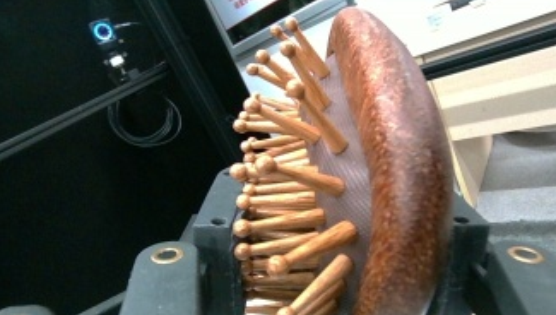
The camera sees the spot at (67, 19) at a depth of 124cm.
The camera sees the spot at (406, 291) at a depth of 6cm.
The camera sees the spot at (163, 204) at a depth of 144cm.
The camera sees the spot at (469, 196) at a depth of 142cm.
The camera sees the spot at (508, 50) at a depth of 83cm.
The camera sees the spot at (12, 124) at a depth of 111cm.
